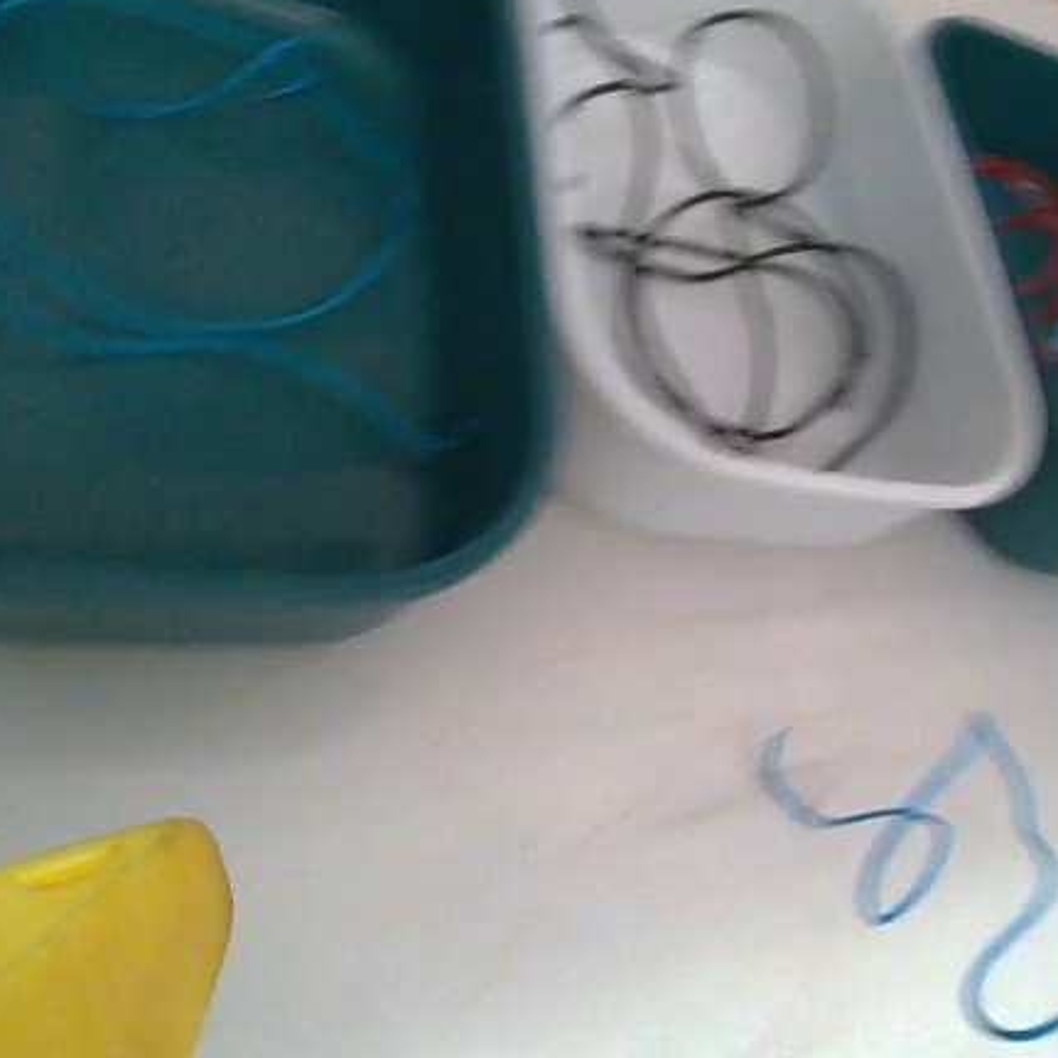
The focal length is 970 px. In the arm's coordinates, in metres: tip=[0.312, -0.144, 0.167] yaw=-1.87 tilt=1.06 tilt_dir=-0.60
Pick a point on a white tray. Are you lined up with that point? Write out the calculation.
White tray: pixel (607, 450)
Spot straight below the gripper: (352, 987)
Offset right in the picture ≈ 0.037 m
Offset up in the picture ≈ 0.123 m
Picture right, in the arm's axes = (cos(yaw), sin(yaw)) = (cos(-1.87), sin(-1.87)) = (-0.295, -0.956)
Picture up, in the arm's axes = (-sin(yaw), cos(yaw)) = (0.956, -0.295)
Move = offset right · picture right + offset up · picture up = 0.037 · (-0.295, -0.956) + 0.123 · (0.956, -0.295) = (0.107, -0.072) m
Goal = tip + move = (0.312, -0.144) + (0.107, -0.072) = (0.419, -0.216) m
Distance to move = √(0.107² + (-0.072)²) = 0.129 m
Lined up (within 0.02 m)? 0.129 ≥ 0.02, so no
